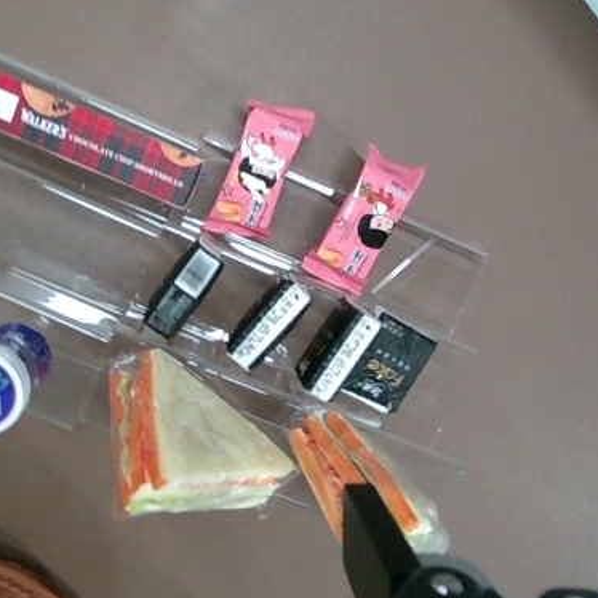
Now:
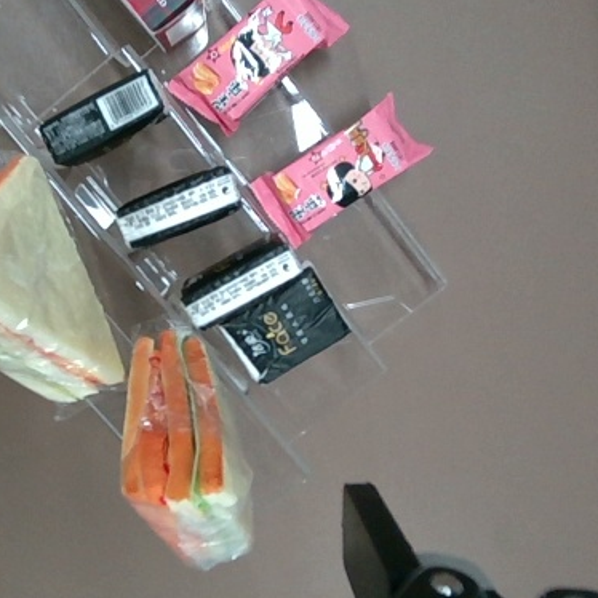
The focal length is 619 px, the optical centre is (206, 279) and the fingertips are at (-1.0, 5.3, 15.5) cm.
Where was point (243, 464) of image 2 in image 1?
[418, 492]
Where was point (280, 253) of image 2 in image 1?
[359, 319]
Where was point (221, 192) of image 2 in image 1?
[295, 300]
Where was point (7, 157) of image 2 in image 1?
[136, 357]
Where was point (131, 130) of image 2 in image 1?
[208, 288]
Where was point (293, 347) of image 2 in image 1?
[401, 376]
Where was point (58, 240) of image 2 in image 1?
[205, 398]
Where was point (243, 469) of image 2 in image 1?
[422, 498]
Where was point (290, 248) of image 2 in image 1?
[358, 302]
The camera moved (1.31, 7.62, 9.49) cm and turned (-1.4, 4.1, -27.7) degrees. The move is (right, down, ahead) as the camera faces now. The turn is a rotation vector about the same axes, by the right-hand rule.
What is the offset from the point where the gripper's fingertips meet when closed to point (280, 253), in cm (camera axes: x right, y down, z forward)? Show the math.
Match in image 1: (359, 319)
Lens distortion: small
With the camera's turn undone = (359, 319) rotated by (1.4, -4.1, 27.7) degrees = (282, 359)
Parallax in y = 359 - 253 = 106 px
Pixels from centre = 359 - 279 = 80 px
Depth = (focal length * move down - pixels from centre * move ahead) / parallax = (619 * 7.62 - 80 * 9.49) / 106 = (4716.78 - 759.2) / 106 = 3957.58 / 106 = 37.3 cm
Right of the camera = (x - centre x) * depth / focal length = (280 - 206) * 37.3 / 619 = 4.5 cm
Down from the camera = (y - centre y) * depth / focal length = (253 - 279) * 37.3 / 619 = -1.6 cm
From the fingertips = (right, down, depth) - fingertips = (4.5, -1.6, 37.3) - (-1.0, 5.3, 15.5) = (5.5, -6.9, 21.8) cm
Would the fingertips close on that exact spot? no
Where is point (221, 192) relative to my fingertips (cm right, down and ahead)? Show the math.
Match in image 1: (295, 300)
Lens distortion: small
With the camera's turn undone = (295, 300) rotated by (1.4, -4.1, 27.7) degrees = (236, 314)
Parallax in y = 314 - 192 = 122 px
Pixels from centre = 314 - 279 = 35 px
Depth = (focal length * move down - pixels from centre * move ahead) / parallax = (619 * 7.62 - 35 * 9.49) / 122 = (4716.78 - 332.15) / 122 = 4384.63 / 122 = 35.9 cm
Right of the camera = (x - centre x) * depth / focal length = (221 - 206) * 35.9 / 619 = 0.9 cm
Down from the camera = (y - centre y) * depth / focal length = (192 - 279) * 35.9 / 619 = -5.0 cm
From the fingertips = (right, down, depth) - fingertips = (0.9, -5.0, 35.9) - (-1.0, 5.3, 15.5) = (1.9, -10.3, 20.4) cm
Would the fingertips close on that exact spot? no
